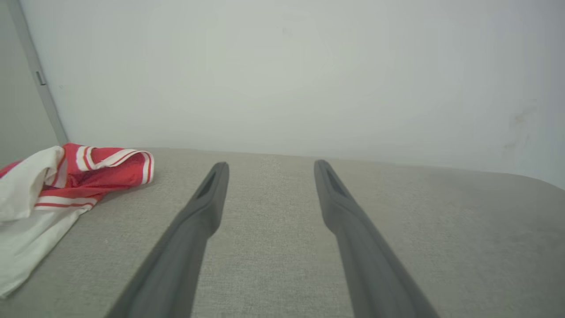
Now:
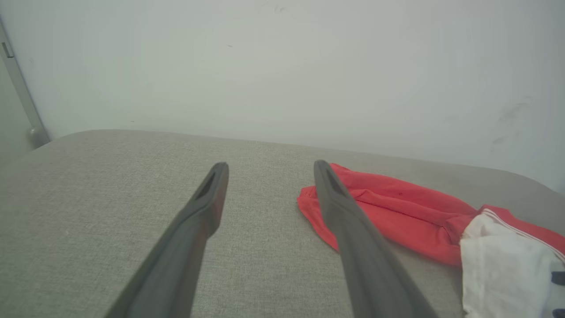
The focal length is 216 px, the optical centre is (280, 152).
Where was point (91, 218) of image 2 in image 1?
[127, 228]
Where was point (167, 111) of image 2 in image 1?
[185, 129]
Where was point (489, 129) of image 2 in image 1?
[499, 134]
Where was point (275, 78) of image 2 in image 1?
[285, 94]
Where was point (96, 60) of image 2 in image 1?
[120, 85]
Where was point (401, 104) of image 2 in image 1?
[408, 113]
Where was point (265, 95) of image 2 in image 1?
[276, 110]
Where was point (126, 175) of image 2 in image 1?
[155, 189]
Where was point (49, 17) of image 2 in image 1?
[78, 47]
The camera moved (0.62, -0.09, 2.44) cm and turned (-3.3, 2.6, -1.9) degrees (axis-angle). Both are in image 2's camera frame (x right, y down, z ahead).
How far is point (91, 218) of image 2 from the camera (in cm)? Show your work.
In image 1: (127, 228)
Lens distortion: too large to triangulate
Depth by eye ≈ 22.6 cm
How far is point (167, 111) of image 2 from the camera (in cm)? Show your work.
In image 1: (185, 129)
Lens distortion: small
With the camera's turn undone = (185, 129) rotated by (3.3, -2.6, 1.9) degrees = (173, 112)
Disparity in x = 173 - 167 = 6 px, too small to triangulate
Depth by eye ≈ 58.3 cm
